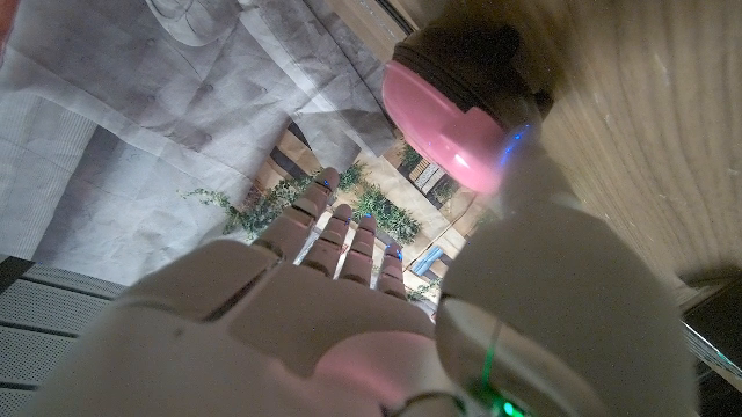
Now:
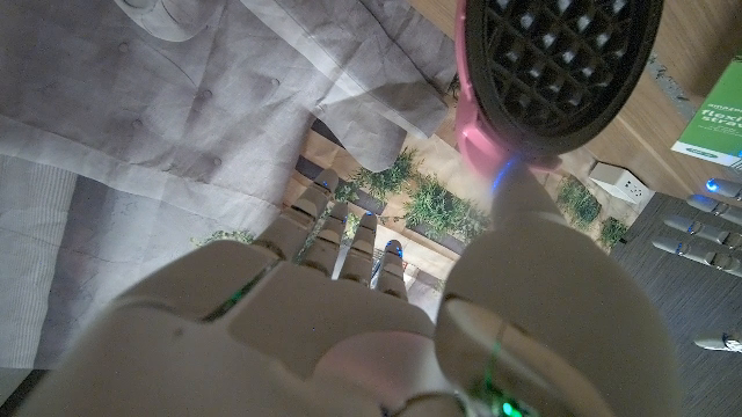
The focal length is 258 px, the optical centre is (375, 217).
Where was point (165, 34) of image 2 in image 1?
[184, 39]
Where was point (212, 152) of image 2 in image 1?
[205, 129]
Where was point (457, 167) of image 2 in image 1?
[397, 183]
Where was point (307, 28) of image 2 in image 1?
[295, 57]
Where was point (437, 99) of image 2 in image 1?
[388, 130]
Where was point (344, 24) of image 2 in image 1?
[324, 60]
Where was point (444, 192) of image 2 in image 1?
[384, 200]
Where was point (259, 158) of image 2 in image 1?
[242, 141]
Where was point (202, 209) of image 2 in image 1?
[190, 169]
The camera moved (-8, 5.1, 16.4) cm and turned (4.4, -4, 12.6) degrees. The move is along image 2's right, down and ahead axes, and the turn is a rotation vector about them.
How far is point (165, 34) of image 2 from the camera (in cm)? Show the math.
Match in image 1: (184, 39)
Lens distortion: small, but non-square pixels can throw off triangulation
Estimated depth ≈ 36.2 cm
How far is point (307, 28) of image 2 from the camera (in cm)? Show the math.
Match in image 1: (295, 57)
Lens distortion: small, but non-square pixels can throw off triangulation
Estimated depth ≈ 40.8 cm
